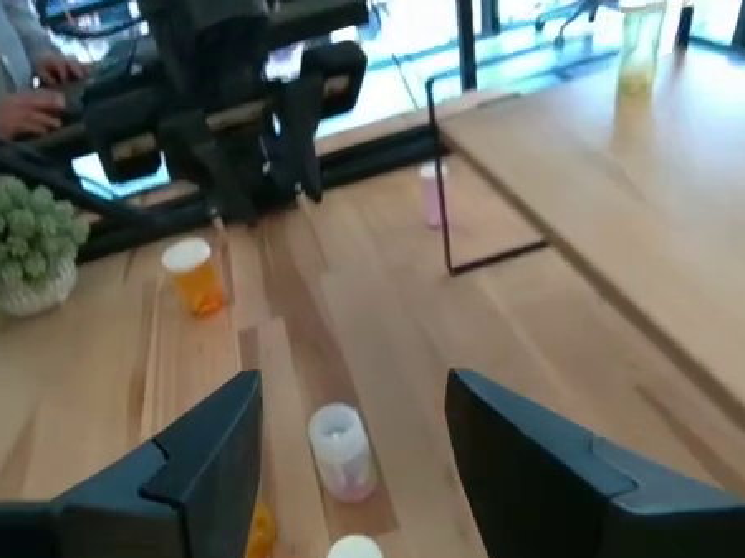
I want to know the distance between the gripper fingertips and the pale lavender bottle at (338, 451). Report lengths in millimetres.
213
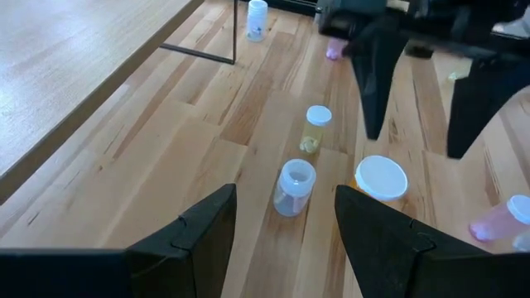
I want to know the distance between the gripper fingertips and the pale lavender bottle at (294, 183). Report lengths in millimetres.
132
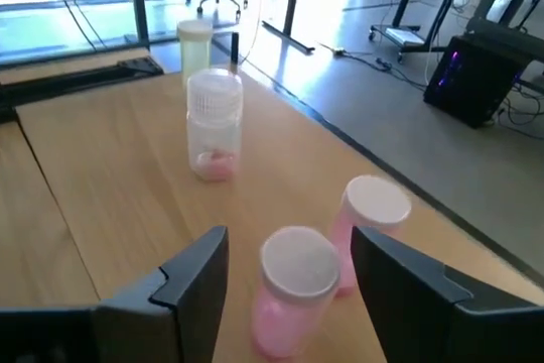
I want to know the distance between the gripper fingertips and the upright pink bottle at (296, 287). Report lengths in millimetres.
17
